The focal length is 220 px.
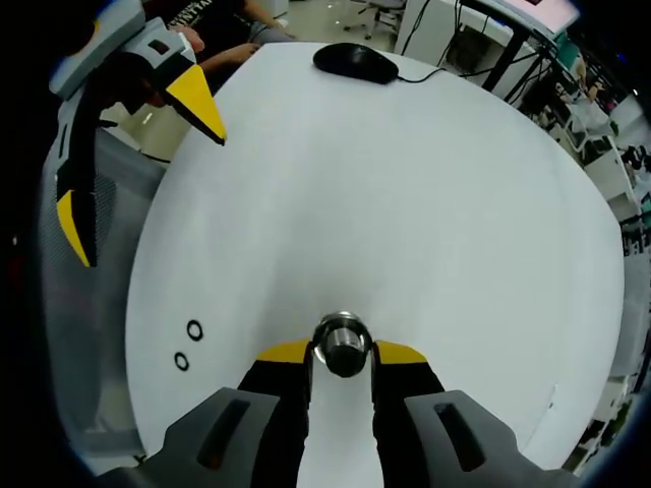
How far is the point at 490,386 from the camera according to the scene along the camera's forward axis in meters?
0.138

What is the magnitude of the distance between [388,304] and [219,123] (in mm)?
158

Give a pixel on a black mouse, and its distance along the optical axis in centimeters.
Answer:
(354, 63), 18.8 centimeters

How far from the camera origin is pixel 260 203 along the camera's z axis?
0.170m

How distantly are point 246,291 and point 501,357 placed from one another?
24.5 centimetres

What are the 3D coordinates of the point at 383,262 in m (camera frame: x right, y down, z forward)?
(0.039, 0.011, 0.161)

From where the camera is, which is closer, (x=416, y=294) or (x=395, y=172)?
(x=416, y=294)

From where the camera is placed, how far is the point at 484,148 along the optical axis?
0.616ft

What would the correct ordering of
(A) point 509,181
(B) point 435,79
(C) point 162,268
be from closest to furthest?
(C) point 162,268 < (A) point 509,181 < (B) point 435,79

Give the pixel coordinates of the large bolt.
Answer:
[343, 344]

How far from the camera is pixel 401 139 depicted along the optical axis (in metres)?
0.185

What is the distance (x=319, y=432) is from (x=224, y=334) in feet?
0.378

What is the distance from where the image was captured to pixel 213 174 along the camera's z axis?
176mm

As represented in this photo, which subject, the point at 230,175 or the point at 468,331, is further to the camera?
the point at 230,175

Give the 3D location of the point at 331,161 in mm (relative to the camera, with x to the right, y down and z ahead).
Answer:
(-2, -77, 178)

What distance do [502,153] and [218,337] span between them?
36.4 cm

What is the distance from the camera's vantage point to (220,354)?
0.476 ft

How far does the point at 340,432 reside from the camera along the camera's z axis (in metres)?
0.133

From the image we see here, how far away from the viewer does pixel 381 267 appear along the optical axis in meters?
0.160
